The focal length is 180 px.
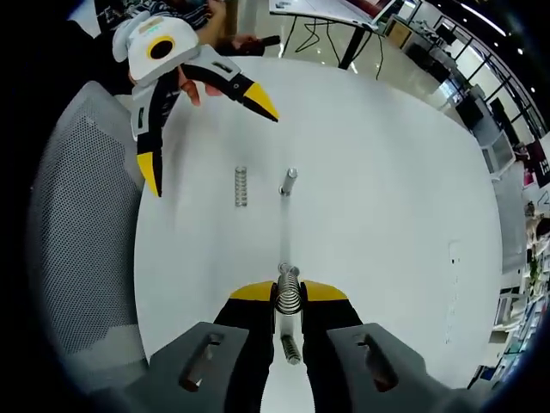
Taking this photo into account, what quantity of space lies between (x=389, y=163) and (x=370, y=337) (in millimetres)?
314

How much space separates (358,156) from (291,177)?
15.9cm

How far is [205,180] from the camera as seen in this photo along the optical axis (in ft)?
0.766

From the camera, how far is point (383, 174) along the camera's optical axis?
0.274 m

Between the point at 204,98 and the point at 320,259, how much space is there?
33.7cm

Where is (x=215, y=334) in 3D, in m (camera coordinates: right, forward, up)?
(-0.025, 0.051, -0.048)

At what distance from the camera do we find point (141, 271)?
0.605ft

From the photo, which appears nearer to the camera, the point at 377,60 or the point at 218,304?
the point at 218,304

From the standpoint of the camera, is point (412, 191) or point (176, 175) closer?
point (176, 175)

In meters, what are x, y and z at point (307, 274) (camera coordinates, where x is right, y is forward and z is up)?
(0.031, 0.212, -0.088)

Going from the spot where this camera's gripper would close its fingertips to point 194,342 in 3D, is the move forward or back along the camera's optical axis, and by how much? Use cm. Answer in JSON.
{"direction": "back", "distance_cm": 8.2}

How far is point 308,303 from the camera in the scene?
0.080m

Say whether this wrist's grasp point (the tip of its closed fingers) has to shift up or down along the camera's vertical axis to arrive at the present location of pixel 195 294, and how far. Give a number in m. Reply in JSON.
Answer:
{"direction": "down", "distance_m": 0.050}

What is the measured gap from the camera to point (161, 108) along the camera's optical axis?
0.150 m

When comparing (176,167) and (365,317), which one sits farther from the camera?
(176,167)

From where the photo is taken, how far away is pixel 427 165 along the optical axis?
0.304m

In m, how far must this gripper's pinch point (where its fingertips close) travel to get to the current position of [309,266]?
0.096

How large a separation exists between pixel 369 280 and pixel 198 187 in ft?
0.884

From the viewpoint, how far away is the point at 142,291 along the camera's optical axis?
17.6 centimetres

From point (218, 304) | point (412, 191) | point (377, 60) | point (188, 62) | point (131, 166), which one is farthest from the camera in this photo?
point (377, 60)

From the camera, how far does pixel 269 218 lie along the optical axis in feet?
0.747

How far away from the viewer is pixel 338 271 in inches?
8.56

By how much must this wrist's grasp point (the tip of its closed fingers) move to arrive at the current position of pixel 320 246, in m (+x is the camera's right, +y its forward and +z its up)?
(0.045, 0.099, 0.007)

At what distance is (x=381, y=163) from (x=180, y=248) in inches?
13.39

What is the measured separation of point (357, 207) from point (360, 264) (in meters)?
0.081

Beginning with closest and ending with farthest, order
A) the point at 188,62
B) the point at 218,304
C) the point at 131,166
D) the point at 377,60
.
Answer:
1. the point at 188,62
2. the point at 218,304
3. the point at 131,166
4. the point at 377,60

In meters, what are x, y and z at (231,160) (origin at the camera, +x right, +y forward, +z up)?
(-0.071, 0.247, 0.061)
